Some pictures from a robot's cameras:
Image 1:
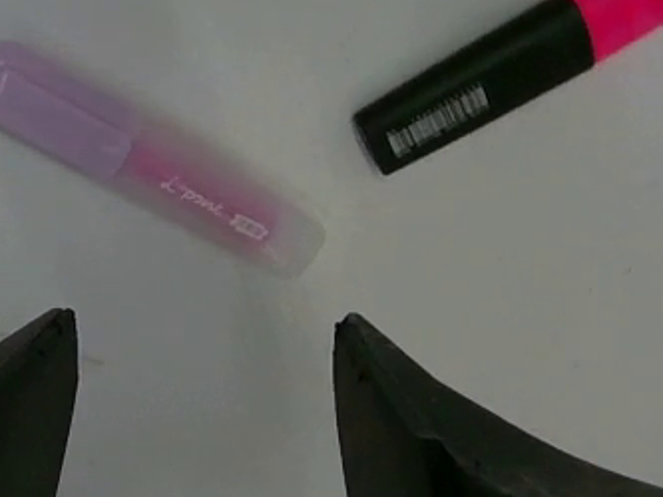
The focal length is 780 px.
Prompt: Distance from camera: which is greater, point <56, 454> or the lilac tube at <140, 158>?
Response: the lilac tube at <140, 158>

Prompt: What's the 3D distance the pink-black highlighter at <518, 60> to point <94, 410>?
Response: 18.4 centimetres

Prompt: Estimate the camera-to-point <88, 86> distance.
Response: 21.7 centimetres

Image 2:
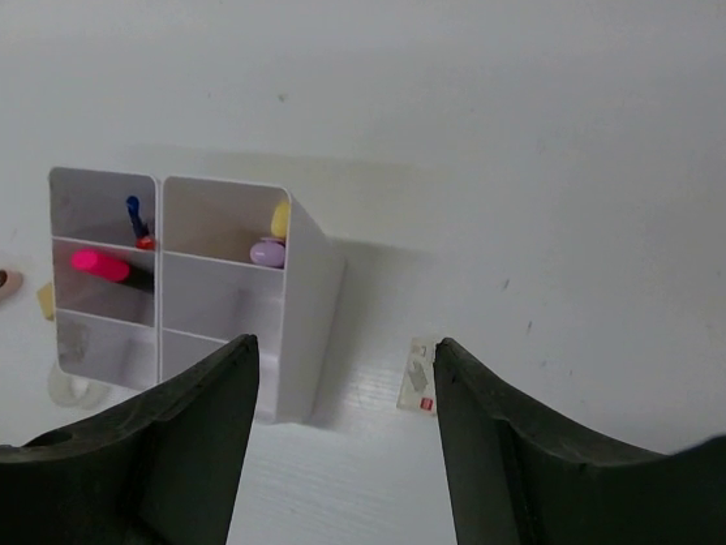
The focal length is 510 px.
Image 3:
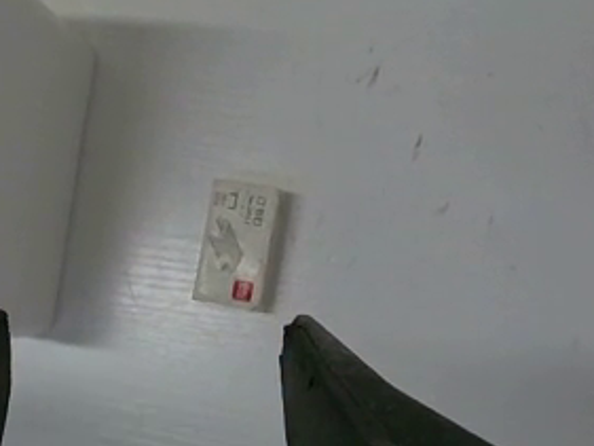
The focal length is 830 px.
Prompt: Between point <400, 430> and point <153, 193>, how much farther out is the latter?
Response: 28.6 centimetres

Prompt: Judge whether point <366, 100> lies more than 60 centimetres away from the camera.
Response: no

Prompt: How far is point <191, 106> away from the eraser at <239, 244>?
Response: 7.2 centimetres

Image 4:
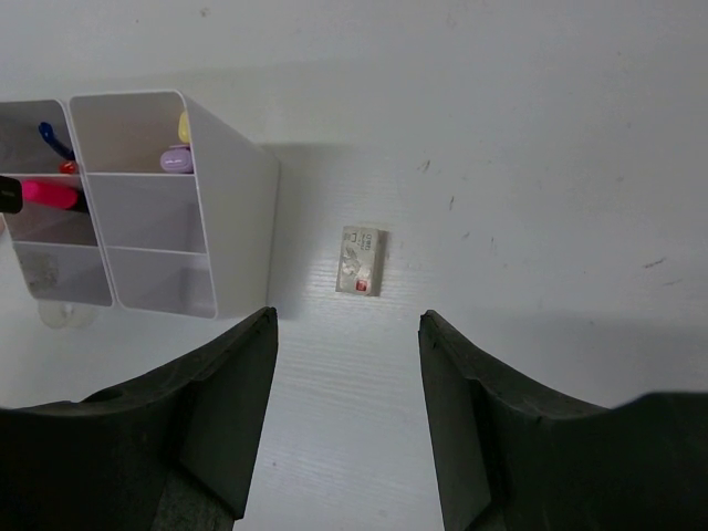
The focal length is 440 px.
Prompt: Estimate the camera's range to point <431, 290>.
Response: 34.3 centimetres

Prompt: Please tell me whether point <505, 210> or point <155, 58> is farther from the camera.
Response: point <155, 58>

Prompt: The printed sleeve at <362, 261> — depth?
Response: 34.6 centimetres

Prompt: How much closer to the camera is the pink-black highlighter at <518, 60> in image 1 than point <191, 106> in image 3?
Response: 13.9 centimetres

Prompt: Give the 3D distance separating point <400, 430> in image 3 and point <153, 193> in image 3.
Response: 29.8 centimetres

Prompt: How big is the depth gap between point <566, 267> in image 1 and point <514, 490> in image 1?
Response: 24.2 centimetres

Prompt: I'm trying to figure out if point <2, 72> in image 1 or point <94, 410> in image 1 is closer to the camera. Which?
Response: point <2, 72> in image 1

